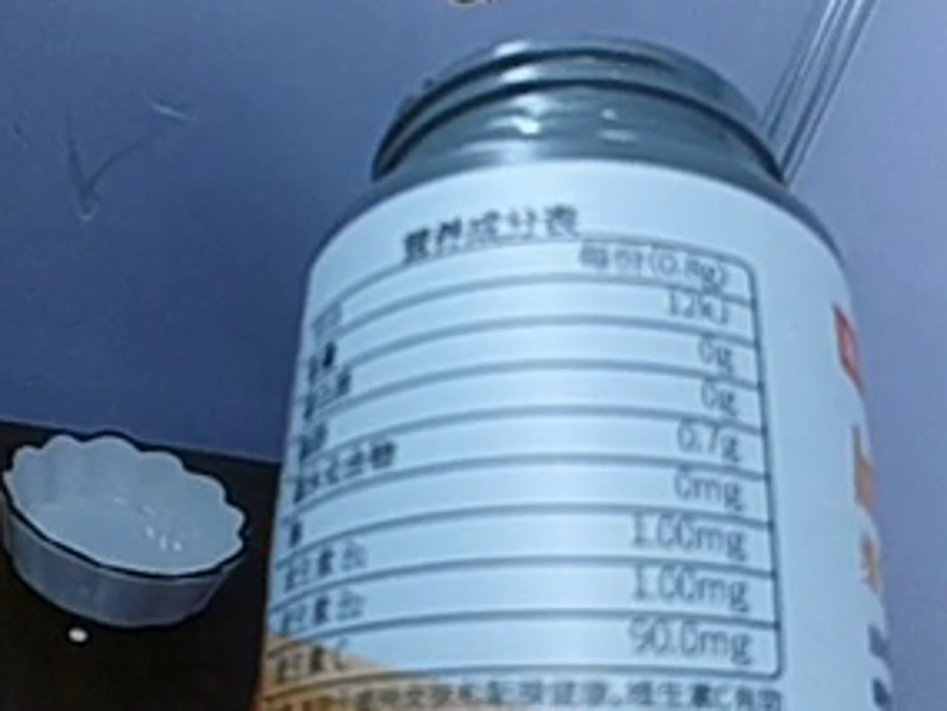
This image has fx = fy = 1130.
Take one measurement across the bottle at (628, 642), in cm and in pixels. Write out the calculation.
Real size ≈ 4.5 cm
Endpoints: (267, 642), (885, 642)
Size in pixels = 885 − 267 = 618 px
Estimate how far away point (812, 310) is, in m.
0.086
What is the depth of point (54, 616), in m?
0.527
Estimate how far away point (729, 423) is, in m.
0.076
